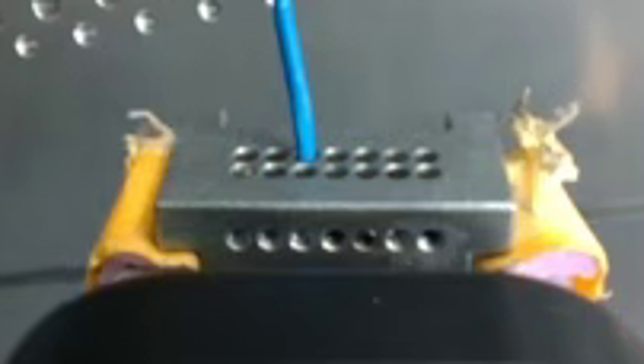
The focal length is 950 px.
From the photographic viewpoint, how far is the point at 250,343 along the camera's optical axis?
3.15 inches

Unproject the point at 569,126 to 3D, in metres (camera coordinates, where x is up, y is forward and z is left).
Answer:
(0.014, 0.242, -0.063)

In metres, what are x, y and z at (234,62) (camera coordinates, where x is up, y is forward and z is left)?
(0.033, 0.264, 0.024)

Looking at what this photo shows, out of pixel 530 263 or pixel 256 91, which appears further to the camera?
pixel 256 91

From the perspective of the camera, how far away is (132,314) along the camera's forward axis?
0.083 meters

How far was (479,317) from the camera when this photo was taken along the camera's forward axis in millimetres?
82

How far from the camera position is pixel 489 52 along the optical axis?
0.243m

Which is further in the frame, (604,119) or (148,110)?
(148,110)

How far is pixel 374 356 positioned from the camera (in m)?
0.078

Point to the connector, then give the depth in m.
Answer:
[329,196], 0.111 m

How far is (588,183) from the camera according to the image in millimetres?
245

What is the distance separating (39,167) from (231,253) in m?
0.192

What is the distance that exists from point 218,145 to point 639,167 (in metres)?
0.150

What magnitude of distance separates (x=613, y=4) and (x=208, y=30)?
0.355 feet

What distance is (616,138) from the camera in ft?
0.786

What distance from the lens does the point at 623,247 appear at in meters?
0.246

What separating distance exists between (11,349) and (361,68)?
14.9 cm

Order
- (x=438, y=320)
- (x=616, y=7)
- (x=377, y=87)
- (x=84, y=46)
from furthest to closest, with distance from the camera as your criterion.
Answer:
1. (x=84, y=46)
2. (x=377, y=87)
3. (x=616, y=7)
4. (x=438, y=320)
